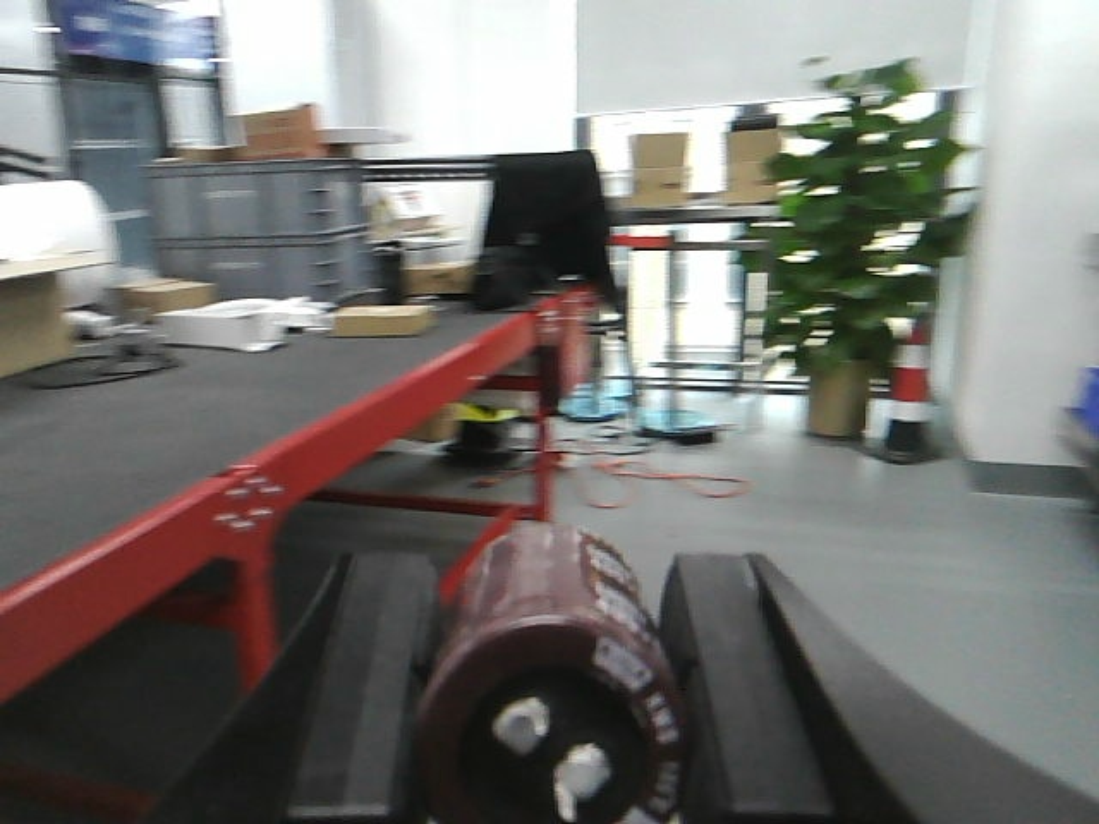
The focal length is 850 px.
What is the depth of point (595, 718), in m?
0.084
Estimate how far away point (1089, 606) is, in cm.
260.9
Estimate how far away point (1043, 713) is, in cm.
217.9
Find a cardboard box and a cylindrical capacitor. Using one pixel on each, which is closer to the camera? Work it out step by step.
Cardboard box: pixel (356, 321), depth ≈ 173.5 cm
Cylindrical capacitor: pixel (552, 720), depth ≈ 8.4 cm
Compare the depths: 8.4 < 173.5
Closer: cylindrical capacitor
